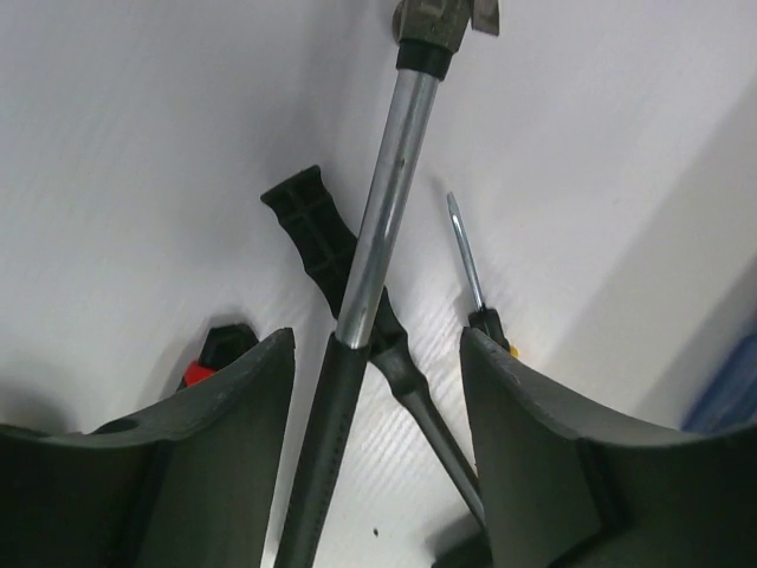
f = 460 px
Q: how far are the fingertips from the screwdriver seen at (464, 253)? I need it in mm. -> 55 mm.
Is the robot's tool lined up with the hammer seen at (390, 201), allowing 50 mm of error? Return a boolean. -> True
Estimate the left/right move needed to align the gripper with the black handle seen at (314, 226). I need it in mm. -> 22 mm to the left.
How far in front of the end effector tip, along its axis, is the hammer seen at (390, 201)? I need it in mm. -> 26 mm.
